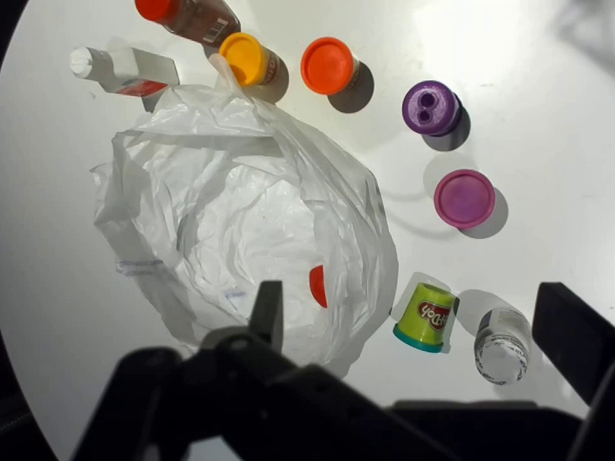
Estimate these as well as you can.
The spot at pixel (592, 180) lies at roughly 40 centimetres from the camera.
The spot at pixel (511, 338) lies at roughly 37 centimetres from the camera.
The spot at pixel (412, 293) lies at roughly 46 centimetres from the camera.
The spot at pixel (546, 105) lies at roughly 41 centimetres from the camera.
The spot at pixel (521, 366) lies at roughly 36 centimetres from the camera.
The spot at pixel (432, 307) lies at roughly 44 centimetres from the camera.
